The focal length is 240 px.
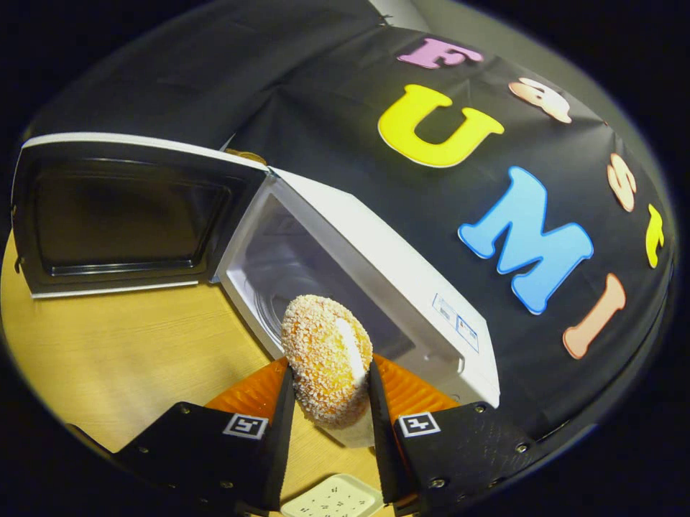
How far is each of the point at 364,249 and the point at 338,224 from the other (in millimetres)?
44

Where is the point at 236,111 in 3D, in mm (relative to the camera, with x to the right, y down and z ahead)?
(-363, -583, 565)

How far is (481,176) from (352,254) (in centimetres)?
49.0

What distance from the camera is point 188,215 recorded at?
0.236 metres

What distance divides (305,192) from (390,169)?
0.372 meters

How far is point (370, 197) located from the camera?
588mm

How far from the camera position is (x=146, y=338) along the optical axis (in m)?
0.206

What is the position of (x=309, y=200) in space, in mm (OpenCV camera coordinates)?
(-40, -76, 255)

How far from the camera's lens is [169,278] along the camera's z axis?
0.279m

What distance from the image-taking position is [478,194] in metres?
0.491

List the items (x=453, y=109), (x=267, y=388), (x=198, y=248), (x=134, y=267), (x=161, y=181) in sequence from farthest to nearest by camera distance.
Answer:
(x=453, y=109) → (x=198, y=248) → (x=134, y=267) → (x=161, y=181) → (x=267, y=388)

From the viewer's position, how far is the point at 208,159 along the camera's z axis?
0.602 ft

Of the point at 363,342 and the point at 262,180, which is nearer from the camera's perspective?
the point at 363,342

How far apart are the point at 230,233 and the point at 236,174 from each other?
0.364 feet

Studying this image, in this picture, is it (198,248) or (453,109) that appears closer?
(198,248)

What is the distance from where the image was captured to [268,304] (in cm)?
35.5

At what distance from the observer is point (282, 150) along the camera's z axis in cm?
63.5
